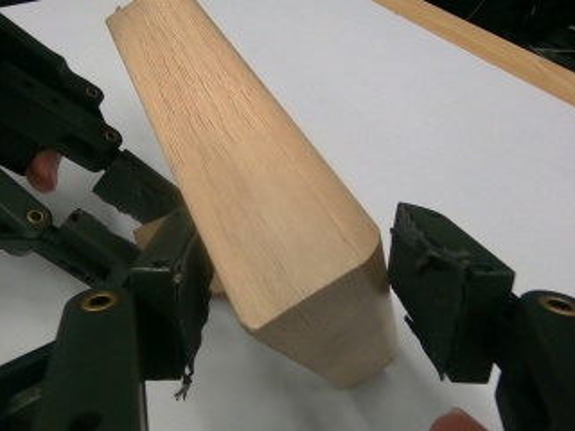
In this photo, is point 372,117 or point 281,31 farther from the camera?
point 281,31

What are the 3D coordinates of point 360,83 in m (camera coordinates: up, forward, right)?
(0.106, 0.315, 0.058)

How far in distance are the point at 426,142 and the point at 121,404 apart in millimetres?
266

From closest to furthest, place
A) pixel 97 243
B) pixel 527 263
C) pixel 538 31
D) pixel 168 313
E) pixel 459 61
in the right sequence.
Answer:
pixel 168 313 < pixel 97 243 < pixel 527 263 < pixel 459 61 < pixel 538 31

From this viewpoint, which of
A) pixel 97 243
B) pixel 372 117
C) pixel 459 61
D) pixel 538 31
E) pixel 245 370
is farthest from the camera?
pixel 538 31

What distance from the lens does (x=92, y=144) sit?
0.501 ft

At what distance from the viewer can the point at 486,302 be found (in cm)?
6.9

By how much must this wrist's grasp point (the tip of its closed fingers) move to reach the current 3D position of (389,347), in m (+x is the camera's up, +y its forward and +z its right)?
(-0.035, 0.011, 0.030)

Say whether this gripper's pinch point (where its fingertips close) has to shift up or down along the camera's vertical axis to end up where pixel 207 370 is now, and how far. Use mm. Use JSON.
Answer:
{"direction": "down", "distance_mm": 60}

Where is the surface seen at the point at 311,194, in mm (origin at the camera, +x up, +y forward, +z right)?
(3, 63, 4)

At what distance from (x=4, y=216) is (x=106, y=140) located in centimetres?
5.1

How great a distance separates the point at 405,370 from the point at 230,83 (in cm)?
14.8

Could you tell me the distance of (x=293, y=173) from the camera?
0.07m

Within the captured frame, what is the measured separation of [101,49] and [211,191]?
317 millimetres

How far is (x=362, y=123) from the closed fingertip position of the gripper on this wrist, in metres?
0.19

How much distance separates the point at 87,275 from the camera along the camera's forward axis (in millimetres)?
131

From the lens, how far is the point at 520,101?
0.32 metres

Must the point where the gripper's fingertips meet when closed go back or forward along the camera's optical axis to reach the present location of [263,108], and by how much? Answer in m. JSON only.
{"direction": "back", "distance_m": 0.038}

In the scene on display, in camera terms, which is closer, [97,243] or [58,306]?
[97,243]

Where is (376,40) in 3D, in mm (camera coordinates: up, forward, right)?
(161, 363, 81)

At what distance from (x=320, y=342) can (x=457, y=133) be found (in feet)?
0.82

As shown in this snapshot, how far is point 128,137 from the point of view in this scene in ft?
0.83

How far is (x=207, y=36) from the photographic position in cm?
9.0

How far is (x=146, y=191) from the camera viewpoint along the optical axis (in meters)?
0.15

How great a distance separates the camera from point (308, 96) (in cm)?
29.9

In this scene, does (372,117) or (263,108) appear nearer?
(263,108)

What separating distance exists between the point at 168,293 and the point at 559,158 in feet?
0.97
